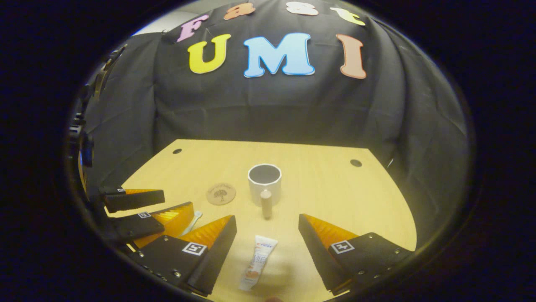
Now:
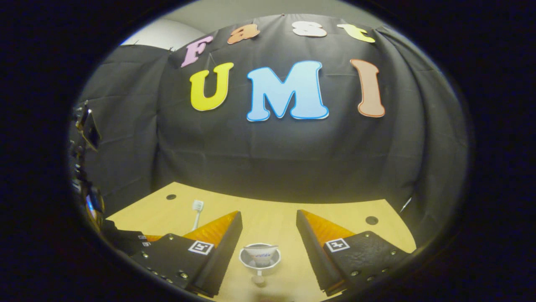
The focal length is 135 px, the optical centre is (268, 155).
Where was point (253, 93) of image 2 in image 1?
[249, 56]
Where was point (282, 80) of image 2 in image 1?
[275, 46]
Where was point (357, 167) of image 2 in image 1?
[340, 116]
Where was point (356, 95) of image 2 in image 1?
[339, 60]
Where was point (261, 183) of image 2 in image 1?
[258, 129]
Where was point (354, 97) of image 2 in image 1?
[337, 61]
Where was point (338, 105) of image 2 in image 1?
[324, 66]
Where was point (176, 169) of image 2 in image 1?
[176, 129]
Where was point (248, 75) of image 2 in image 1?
[245, 43]
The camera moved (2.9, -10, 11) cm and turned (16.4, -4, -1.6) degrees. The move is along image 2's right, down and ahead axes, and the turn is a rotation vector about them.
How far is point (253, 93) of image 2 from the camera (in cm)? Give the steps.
In image 1: (249, 56)
Lens distortion: too large to triangulate
Estimated depth ~ 59.8 cm
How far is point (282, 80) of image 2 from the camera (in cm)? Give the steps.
In image 1: (275, 46)
Lens distortion: too large to triangulate
Estimated depth ~ 54.2 cm
